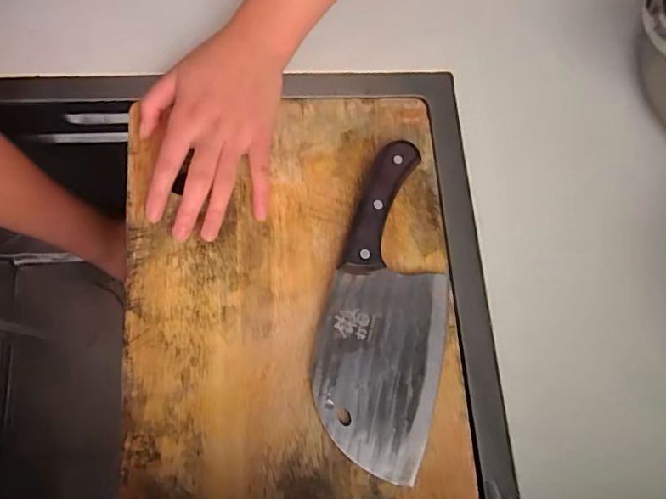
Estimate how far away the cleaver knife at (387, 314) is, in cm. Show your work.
Edge pixels: (416, 147), (353, 463)
True span across the line of sight ≈ 23.6 cm
Span in pixels = √((416 - 353)² + (463 - 147)²) = 322 px
Focal length ≈ 480 px
Depth = focal length × true span / span in pixels = 480 × 23.6 / 322 = 35.2 cm
